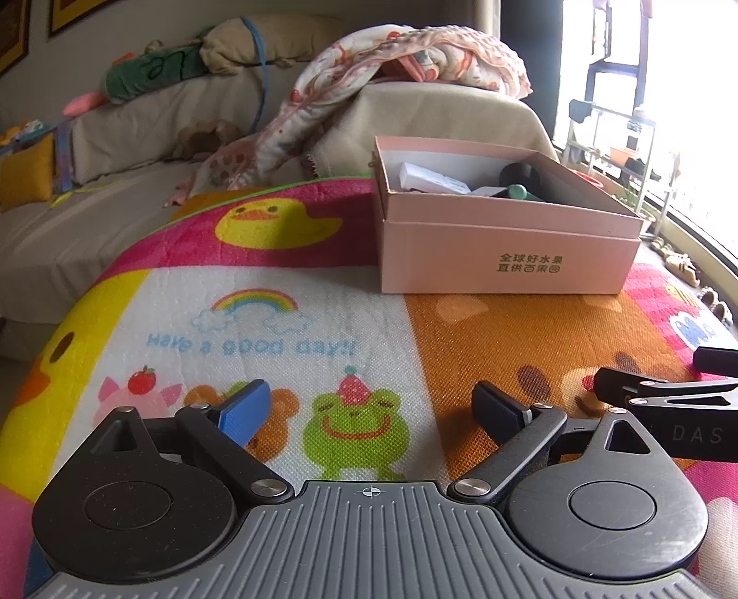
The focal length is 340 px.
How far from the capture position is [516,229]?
194mm

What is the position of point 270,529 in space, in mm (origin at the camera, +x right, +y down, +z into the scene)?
(-17, 39, 49)

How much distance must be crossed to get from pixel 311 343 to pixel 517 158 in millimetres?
309

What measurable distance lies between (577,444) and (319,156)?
1.339ft

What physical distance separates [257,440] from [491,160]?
35.1cm

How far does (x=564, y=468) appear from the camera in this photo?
60mm

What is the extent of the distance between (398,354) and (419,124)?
1.138ft

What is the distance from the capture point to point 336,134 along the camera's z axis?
1.283ft

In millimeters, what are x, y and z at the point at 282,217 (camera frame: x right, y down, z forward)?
(-84, -83, 320)

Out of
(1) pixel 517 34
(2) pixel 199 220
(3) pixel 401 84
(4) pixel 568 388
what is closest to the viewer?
(4) pixel 568 388

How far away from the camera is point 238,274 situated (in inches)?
9.29

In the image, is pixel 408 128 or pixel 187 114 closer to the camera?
pixel 408 128

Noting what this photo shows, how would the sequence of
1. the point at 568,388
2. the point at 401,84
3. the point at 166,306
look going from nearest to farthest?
1. the point at 568,388
2. the point at 166,306
3. the point at 401,84

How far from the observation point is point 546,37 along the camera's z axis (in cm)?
69.9

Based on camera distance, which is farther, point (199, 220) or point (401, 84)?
point (401, 84)

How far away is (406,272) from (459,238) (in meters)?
0.038

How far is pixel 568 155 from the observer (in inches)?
88.86

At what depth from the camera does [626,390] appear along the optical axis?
127 mm

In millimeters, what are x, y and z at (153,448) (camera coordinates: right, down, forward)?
(-52, 35, 65)

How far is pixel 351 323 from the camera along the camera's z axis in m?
0.201

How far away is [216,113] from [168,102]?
0.613 feet

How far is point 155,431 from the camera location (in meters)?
0.078

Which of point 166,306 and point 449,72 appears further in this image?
point 449,72
